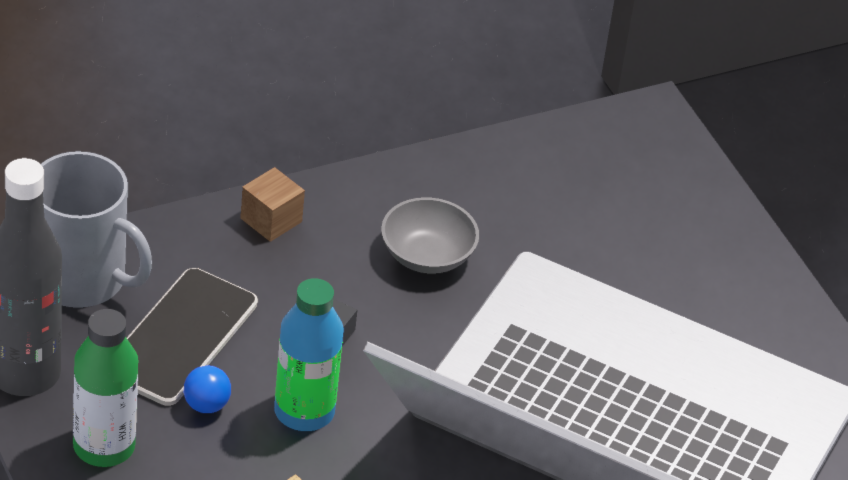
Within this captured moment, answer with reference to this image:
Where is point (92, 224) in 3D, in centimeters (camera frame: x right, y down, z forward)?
(-27.9, -1.3, 257.5)

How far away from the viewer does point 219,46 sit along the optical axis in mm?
3959

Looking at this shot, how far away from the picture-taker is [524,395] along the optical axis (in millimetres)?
2597

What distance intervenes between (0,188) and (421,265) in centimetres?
118.2

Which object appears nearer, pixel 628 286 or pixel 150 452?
pixel 150 452

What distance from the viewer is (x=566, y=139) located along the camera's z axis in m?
2.851

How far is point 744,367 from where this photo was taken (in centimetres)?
264.5

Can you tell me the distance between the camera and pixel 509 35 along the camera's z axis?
4026 mm

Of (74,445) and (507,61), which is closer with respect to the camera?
(74,445)

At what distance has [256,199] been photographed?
106.43 inches

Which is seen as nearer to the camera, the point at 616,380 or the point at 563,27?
the point at 616,380

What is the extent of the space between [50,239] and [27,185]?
7.1 cm

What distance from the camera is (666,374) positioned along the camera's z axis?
2631 millimetres

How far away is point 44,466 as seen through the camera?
2.510 meters

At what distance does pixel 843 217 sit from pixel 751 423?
4.178ft

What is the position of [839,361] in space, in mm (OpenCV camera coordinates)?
(364, 106, 2677)

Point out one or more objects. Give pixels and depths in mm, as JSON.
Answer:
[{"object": "mug", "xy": [91, 227], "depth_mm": 2577}]

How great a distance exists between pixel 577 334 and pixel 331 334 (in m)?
0.262
